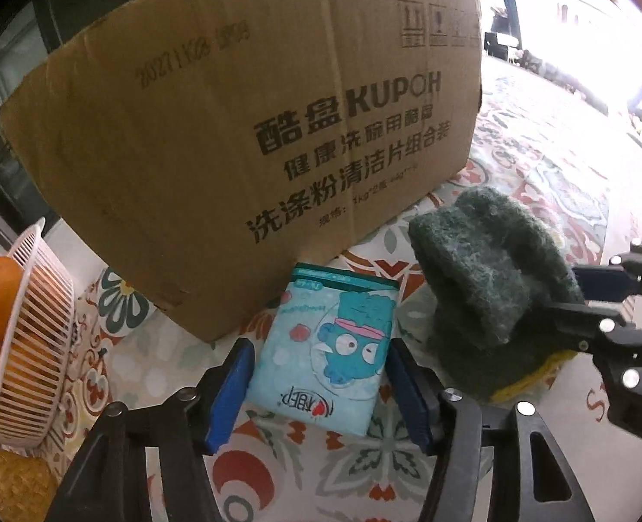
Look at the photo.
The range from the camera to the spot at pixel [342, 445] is 10.1 cm.
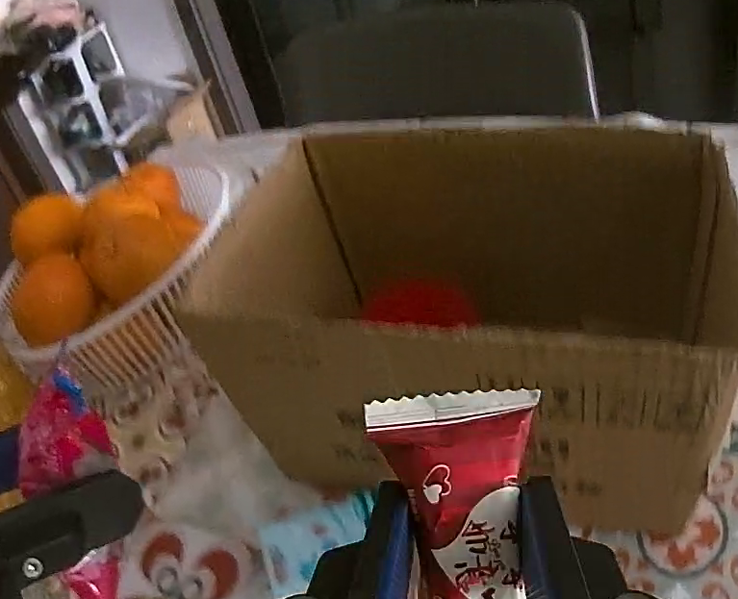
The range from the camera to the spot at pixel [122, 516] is 13.8 cm.
